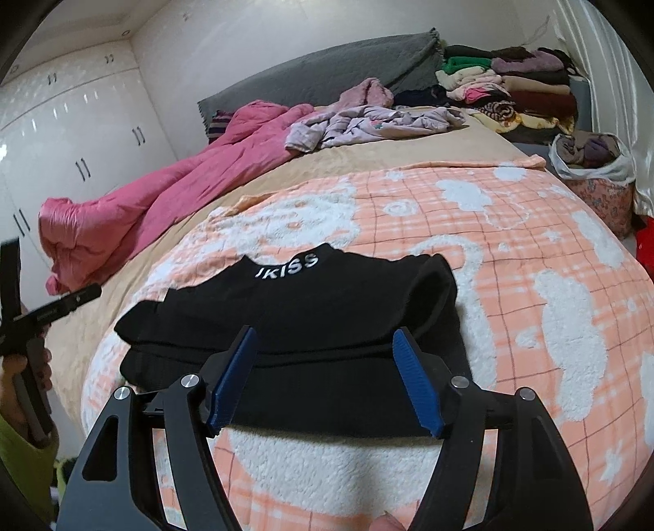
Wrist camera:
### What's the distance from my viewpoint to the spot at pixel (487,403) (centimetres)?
roughly 6.2 centimetres

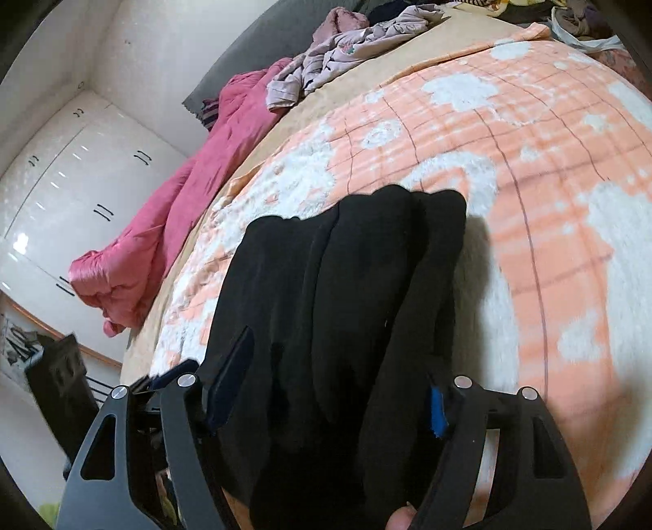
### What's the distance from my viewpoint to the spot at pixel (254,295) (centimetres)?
roughly 18.9 centimetres

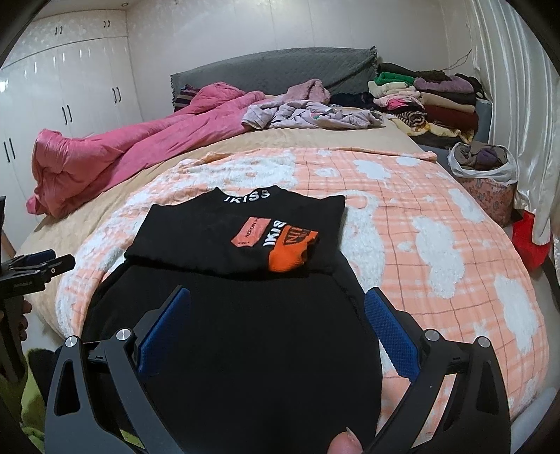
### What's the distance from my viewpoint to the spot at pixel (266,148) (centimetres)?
roughly 71.9 centimetres

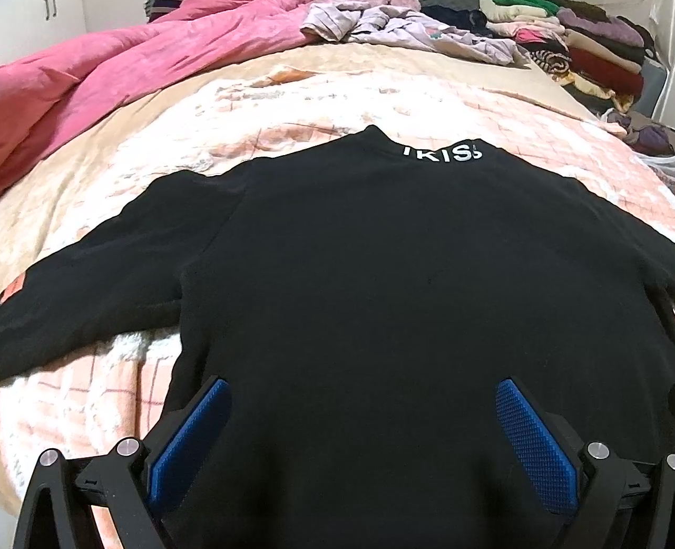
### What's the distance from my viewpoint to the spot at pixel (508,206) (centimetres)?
roughly 25.7 centimetres

